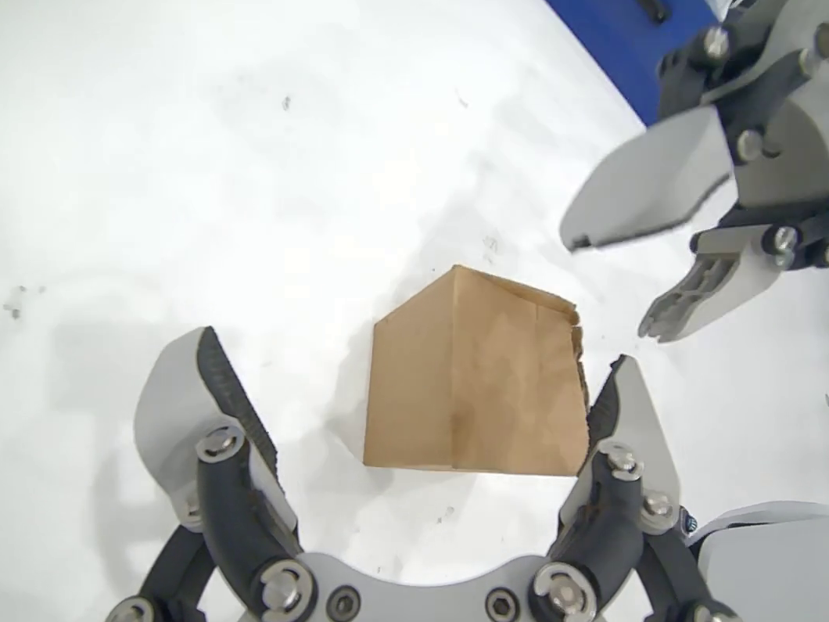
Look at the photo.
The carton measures 10.7 cm across.
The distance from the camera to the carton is 14.3 cm.
